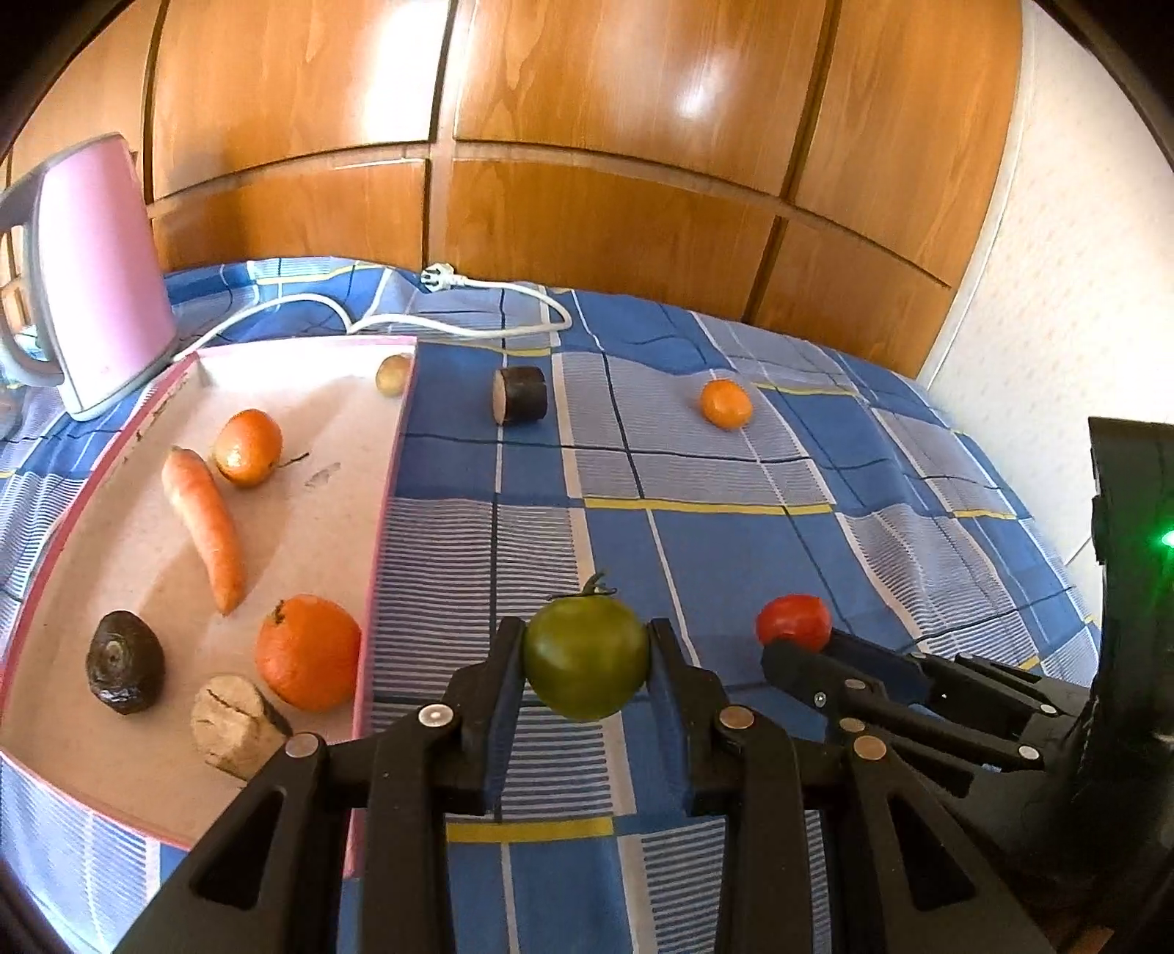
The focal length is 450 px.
Q1. If someone denied that the green tomato seen at (585, 647) is farther from the camera than the carrot, would they be right or wrong?
A1. right

Q2. In a depth map where nearer surfaces are rendered brighter, which of the carrot or the green tomato seen at (585, 647) would appear brighter?
A2. the green tomato

Q3. If this photo were flipped vertically, which side of the orange seen at (307, 643) would the green tomato seen at (585, 647) appear on, right or left?
A3. right

Q4. If something struck the orange seen at (307, 643) on its left as seen in the photo, would the orange seen at (307, 643) move toward the middle or the edge of the frame?
A4. the middle

Q5. Sliding the green tomato seen at (585, 647) straight sideways in the image until it meets the carrot, which direction would it travel: left or right?
A5. left

Q6. If the red tomato seen at (797, 617) tows the carrot behind it, which way is the pair heading in the image, left or right?
A6. right

